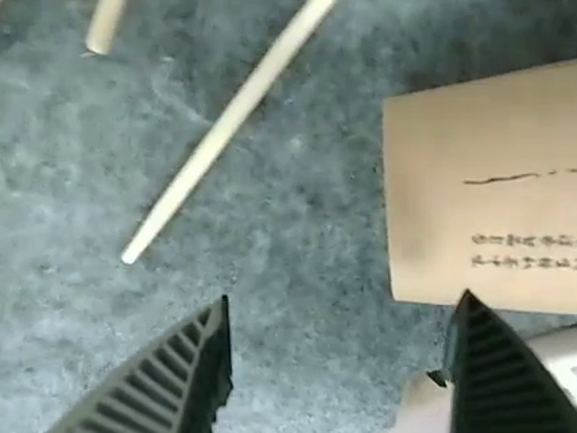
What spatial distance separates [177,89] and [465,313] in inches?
3.67

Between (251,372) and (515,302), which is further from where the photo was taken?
(251,372)

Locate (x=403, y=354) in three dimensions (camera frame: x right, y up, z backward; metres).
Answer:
(0.038, -0.045, -0.200)

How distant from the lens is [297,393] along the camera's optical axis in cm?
20.8

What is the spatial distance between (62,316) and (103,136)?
63 mm

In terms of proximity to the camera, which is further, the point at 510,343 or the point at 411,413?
the point at 411,413

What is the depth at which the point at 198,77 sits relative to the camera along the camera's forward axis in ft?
0.529

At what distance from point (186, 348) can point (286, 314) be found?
8.5cm

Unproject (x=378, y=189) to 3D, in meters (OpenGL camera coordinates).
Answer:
(0.026, 0.008, -0.176)

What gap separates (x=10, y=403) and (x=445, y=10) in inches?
7.33

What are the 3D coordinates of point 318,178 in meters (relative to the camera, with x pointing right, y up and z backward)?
(0.009, 0.011, -0.174)

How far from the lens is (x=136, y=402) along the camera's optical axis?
0.098 m

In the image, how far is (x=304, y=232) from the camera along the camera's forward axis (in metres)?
0.182

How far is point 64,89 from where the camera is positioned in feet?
0.531

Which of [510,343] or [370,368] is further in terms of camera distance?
[370,368]

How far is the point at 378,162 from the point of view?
0.173 meters

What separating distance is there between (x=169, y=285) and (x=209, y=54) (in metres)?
0.072

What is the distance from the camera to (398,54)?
160mm

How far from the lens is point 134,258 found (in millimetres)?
185

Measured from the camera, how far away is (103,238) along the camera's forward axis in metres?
0.182
